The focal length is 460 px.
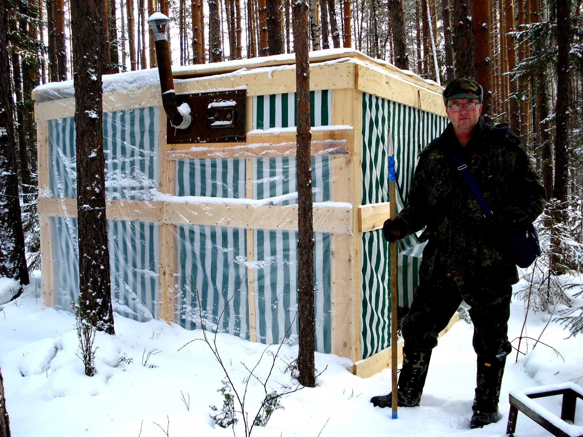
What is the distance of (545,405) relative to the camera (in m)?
3.12

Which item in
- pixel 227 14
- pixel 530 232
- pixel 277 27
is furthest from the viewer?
pixel 227 14

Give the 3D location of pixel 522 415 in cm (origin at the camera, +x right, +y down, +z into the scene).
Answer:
(153, 131, 303)

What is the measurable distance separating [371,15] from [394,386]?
21390 mm

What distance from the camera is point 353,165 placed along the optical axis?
4.05 meters

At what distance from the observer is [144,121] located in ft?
17.1

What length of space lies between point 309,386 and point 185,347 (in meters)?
1.46

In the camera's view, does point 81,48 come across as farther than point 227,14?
No

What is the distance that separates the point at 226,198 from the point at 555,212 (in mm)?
6169

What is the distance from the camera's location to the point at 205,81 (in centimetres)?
473

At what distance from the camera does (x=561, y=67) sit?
28.3 feet

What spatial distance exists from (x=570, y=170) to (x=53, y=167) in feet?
56.0

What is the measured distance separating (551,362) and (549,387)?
135 cm

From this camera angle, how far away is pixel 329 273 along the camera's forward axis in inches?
166

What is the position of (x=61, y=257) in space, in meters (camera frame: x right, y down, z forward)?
(-3.03, 0.52, 6.02)

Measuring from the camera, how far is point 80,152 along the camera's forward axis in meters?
4.49

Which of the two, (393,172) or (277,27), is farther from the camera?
(277,27)

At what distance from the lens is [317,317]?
14.1ft

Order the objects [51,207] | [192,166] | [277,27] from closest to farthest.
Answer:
[192,166] < [51,207] < [277,27]

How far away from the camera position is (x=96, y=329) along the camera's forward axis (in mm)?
4180

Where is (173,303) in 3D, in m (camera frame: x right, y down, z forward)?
(-1.32, 0.94, 5.09)

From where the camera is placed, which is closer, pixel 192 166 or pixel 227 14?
pixel 192 166

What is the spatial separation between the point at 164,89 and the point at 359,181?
2247 mm
